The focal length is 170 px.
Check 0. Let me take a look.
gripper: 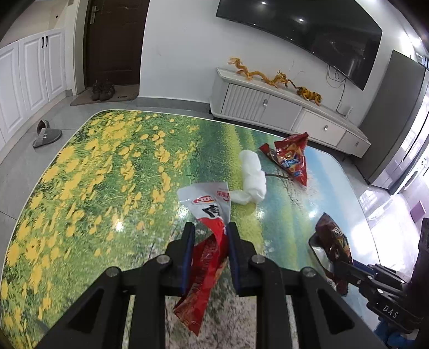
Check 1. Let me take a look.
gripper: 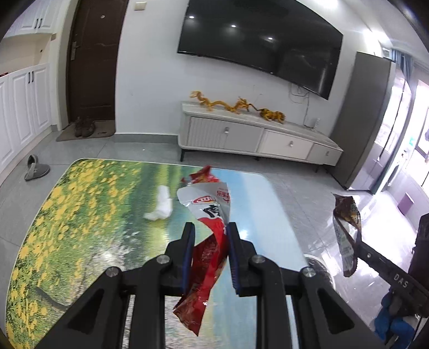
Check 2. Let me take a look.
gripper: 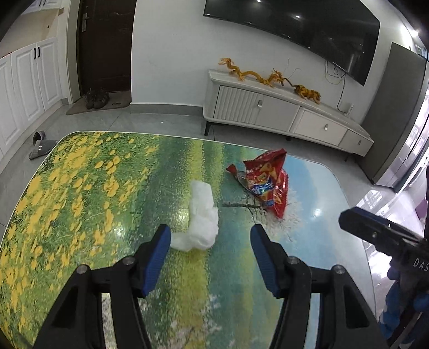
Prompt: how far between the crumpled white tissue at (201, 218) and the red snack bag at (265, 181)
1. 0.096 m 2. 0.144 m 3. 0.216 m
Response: 1. 0.096 m

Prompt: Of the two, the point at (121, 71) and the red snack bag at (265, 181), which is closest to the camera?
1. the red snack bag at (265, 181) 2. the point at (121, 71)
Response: 1. the red snack bag at (265, 181)

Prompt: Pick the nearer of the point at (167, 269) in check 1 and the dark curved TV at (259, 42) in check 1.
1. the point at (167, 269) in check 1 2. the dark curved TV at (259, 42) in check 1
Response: 1. the point at (167, 269) in check 1

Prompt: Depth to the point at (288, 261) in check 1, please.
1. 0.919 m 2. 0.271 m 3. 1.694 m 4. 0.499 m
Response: 2. 0.271 m

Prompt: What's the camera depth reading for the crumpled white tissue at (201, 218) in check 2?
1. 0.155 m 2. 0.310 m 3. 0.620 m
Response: 1. 0.155 m

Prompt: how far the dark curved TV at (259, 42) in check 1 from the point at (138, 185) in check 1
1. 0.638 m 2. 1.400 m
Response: 2. 1.400 m

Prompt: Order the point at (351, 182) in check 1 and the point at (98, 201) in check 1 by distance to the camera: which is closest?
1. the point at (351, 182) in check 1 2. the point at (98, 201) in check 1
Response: 2. the point at (98, 201) in check 1

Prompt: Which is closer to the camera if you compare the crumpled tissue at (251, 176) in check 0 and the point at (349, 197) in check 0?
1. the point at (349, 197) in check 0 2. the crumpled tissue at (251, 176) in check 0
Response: 2. the crumpled tissue at (251, 176) in check 0

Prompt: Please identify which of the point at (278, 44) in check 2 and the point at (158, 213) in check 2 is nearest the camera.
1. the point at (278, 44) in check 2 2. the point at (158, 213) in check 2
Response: 2. the point at (158, 213) in check 2

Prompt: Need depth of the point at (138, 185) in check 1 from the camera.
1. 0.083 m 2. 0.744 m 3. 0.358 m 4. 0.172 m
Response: 3. 0.358 m

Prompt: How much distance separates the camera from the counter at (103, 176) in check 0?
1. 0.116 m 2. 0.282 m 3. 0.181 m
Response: 3. 0.181 m

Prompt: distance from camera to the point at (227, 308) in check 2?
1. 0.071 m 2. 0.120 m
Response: 2. 0.120 m

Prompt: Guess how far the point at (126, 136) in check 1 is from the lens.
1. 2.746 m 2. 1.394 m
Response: 2. 1.394 m

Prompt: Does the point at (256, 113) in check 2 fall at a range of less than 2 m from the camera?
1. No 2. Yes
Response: 2. Yes

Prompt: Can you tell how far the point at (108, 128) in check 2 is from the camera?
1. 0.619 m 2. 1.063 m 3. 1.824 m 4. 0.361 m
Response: 2. 1.063 m

